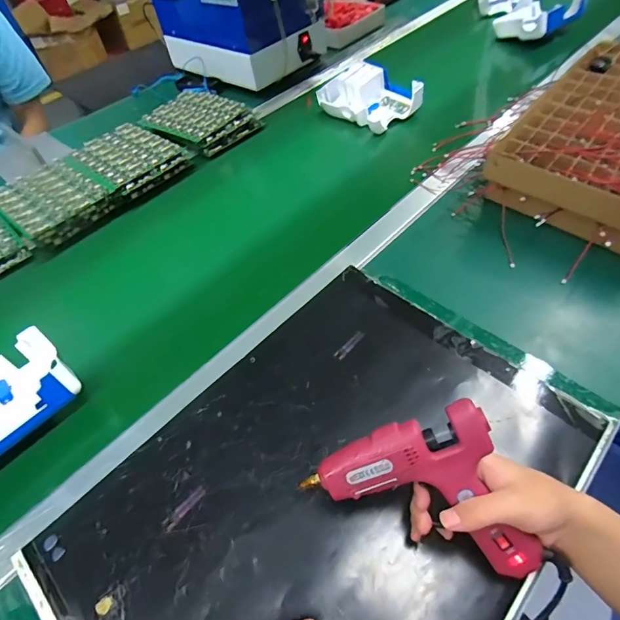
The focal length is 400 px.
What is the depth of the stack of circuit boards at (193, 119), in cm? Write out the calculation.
Edges: (139, 122), (261, 127)
Physical size ≈ 25.7 cm
Size in pixels = √((261 - 139)² + (127 - 122)²) = 122 px
Depth = focal length · physical size / size in pixels = 400 · 25.7 / 122 = 84.3 cm
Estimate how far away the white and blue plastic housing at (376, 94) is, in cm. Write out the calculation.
Edges: (329, 81), (414, 113)
Physical size ≈ 18.7 cm
Size in pixels = √((414 - 329)² + (113 - 81)²) = 91 px
Depth = focal length · physical size / size in pixels = 400 · 18.7 / 91 = 82.2 cm
